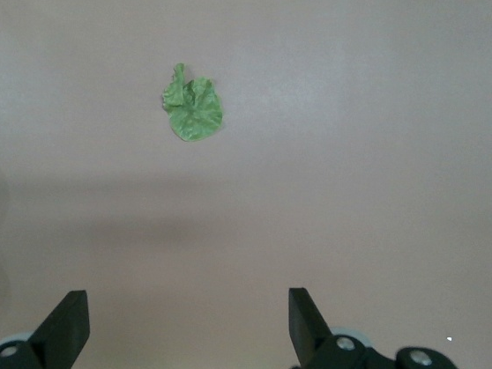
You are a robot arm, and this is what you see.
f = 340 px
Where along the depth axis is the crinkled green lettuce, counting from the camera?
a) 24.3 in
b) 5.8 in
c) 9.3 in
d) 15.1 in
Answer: a) 24.3 in
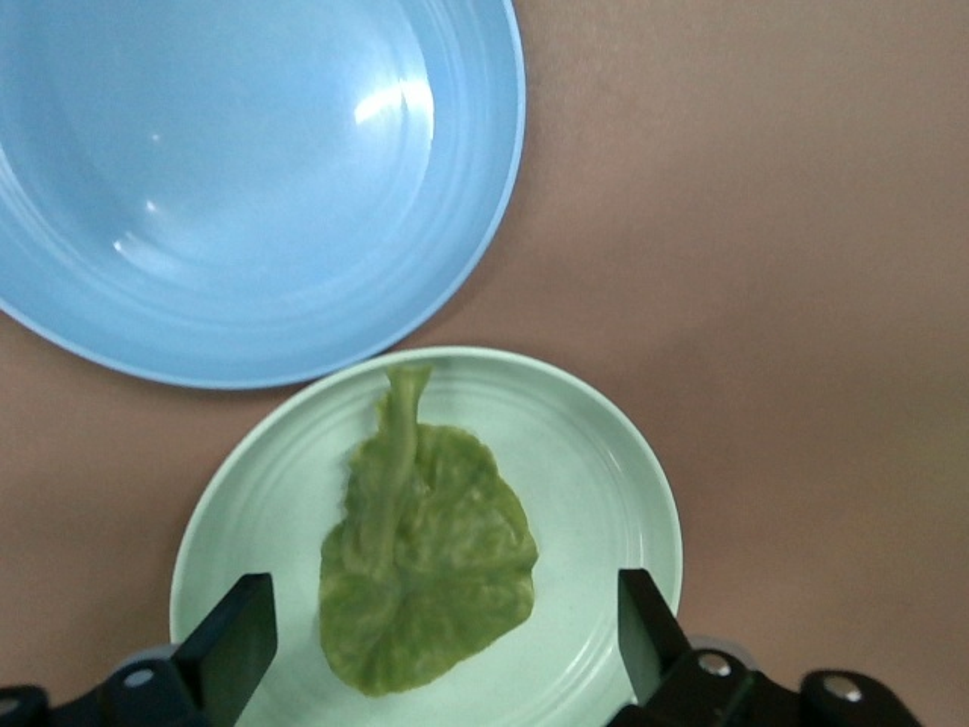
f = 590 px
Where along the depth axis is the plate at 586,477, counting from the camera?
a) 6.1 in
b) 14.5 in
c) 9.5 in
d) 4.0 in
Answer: c) 9.5 in
